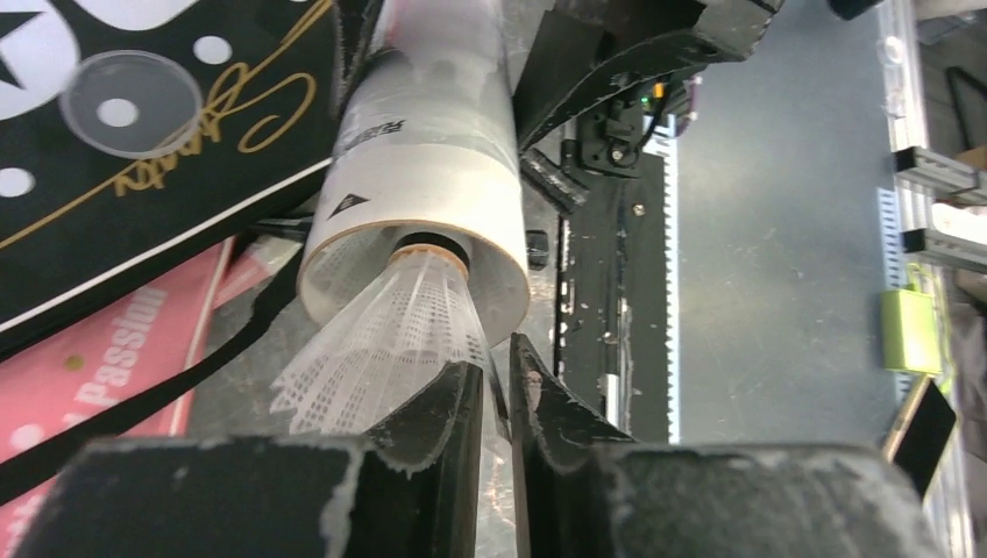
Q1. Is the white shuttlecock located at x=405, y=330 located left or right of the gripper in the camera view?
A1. left

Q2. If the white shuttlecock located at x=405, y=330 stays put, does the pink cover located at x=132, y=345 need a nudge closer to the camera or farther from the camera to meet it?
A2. closer

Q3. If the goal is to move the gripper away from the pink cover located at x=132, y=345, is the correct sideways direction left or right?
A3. right

